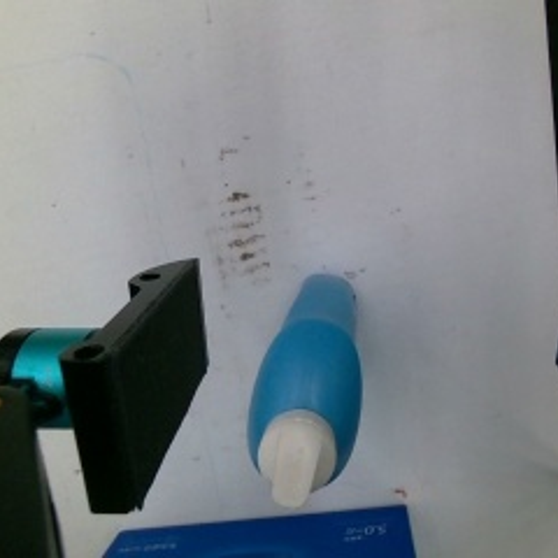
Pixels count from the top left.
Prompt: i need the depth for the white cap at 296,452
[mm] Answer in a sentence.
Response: The depth of the white cap at 296,452 is 205 mm.

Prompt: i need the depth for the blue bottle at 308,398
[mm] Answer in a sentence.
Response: The depth of the blue bottle at 308,398 is 224 mm.

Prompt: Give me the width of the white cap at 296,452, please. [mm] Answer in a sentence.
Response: To fit around the white cap at 296,452, the fingers should spread 32 mm.

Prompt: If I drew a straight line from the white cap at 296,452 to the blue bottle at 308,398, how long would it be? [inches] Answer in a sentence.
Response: distance from the white cap at 296,452 to the blue bottle at 308,398 is roughly 1.0 in

